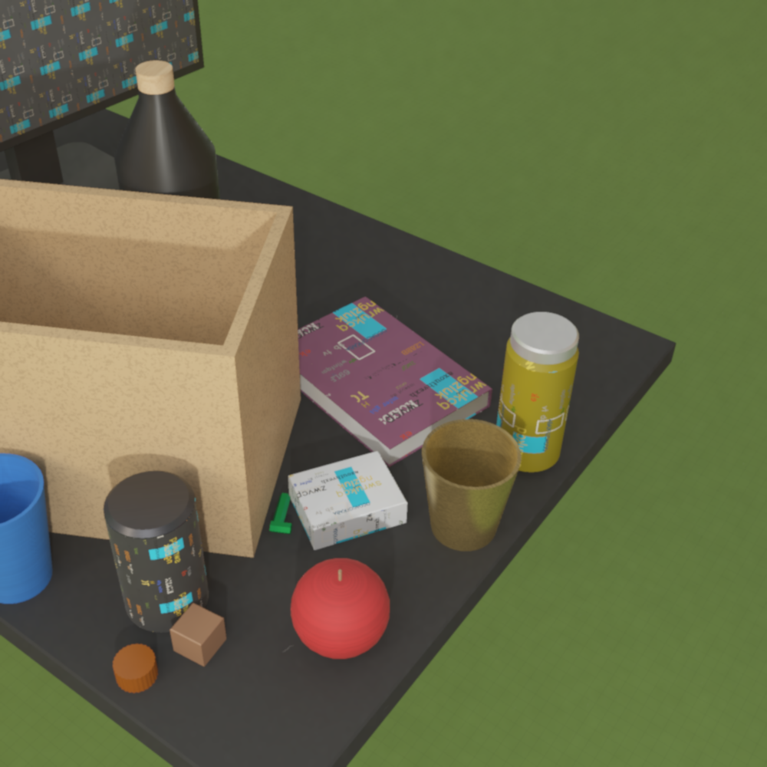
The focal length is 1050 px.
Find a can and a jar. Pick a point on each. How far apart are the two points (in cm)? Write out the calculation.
Can: at (156, 548), depth ≈ 75.2 cm
Jar: at (538, 386), depth ≈ 88.7 cm
Difference across the image ≈ 31.6 cm
Depth difference = 88.7 - 75.2 = 13.5 cm
Straight-line distance = sqrt(difference across the image^2 + depth difference^2) = sqrt(31.6^2 + 13.5^2) = 34.4 cm
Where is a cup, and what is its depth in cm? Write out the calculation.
Position in the image: (471, 466)
Edge pixels: (466, 419), (483, 546)
Size in pixels = sqrt((483 - 466)^2 + (546 - 419)^2) = 128 px
Real size ≈ 10.8 cm
Depth = focal length * real size / size in pixels = 1050 * 10.8 / 128 = 88.6 cm
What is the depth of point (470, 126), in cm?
301.1
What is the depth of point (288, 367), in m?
0.945
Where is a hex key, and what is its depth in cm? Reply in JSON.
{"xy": [281, 516], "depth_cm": 90.5}
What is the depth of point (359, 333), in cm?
107.3
